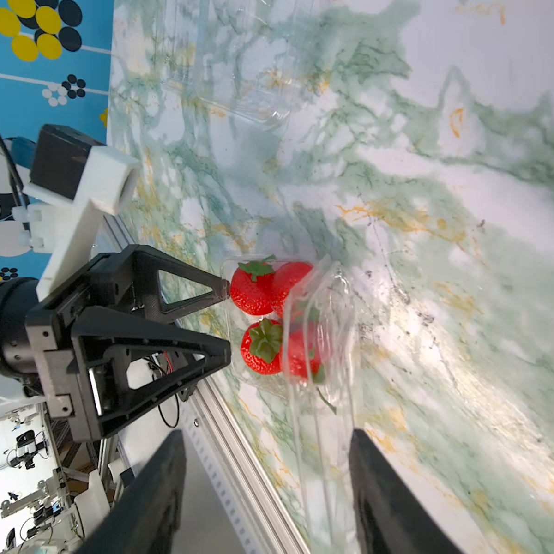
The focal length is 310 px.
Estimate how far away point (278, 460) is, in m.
0.271
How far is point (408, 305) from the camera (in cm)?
17.0
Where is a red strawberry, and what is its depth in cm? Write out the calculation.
Location: (261, 343)
Endpoints: (259, 373), (262, 320)
Size in pixels = √((262 - 259)² + (373 - 320)²) = 53 px
Physical size ≈ 3.5 cm
Depth = focal length × physical size / size in pixels = 310 × 3.5 / 53 = 20.5 cm
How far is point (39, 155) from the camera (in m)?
0.159
